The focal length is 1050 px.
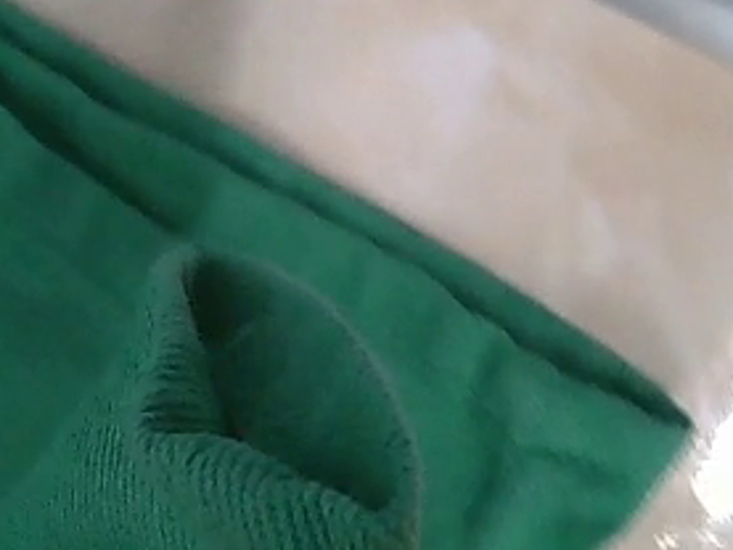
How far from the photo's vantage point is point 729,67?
16.5cm

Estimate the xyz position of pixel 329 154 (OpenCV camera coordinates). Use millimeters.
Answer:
(-6, -20, 170)

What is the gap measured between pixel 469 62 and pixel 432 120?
0.036 feet

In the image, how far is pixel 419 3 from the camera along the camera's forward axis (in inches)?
6.46

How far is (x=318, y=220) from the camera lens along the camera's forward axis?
16.9 centimetres

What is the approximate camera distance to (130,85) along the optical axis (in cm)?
16.7

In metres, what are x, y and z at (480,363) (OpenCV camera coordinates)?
(0.018, 0.014, 0.171)

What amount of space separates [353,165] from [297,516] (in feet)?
0.317

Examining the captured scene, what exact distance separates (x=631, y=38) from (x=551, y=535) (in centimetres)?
8.3

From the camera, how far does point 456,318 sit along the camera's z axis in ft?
0.560

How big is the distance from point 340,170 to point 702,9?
68 mm

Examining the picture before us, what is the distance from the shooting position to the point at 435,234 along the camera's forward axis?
17.2 centimetres

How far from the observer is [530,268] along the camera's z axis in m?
0.173

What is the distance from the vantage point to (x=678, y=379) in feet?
0.576

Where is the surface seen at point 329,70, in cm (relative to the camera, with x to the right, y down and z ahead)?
(-0.6, -3.3, 16.7)

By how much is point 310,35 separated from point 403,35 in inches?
0.58

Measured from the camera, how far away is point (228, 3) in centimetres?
16.5
